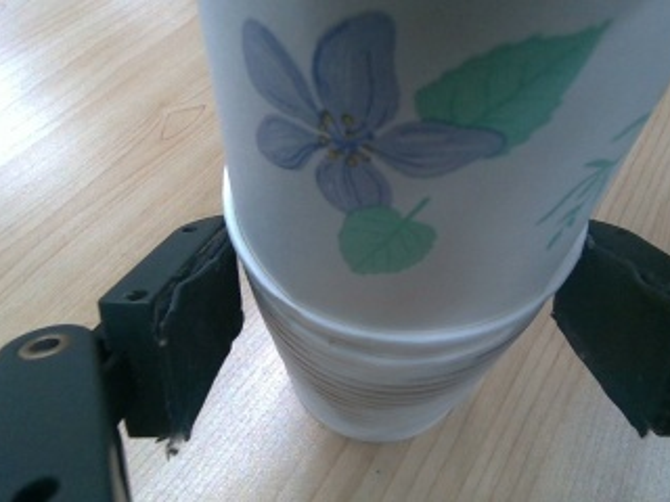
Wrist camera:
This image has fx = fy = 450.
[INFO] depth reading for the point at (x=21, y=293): 196 millimeters.
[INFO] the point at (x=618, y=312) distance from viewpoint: 71 millimeters.
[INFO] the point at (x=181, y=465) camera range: 162 millimeters.
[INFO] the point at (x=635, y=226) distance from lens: 207 millimeters.
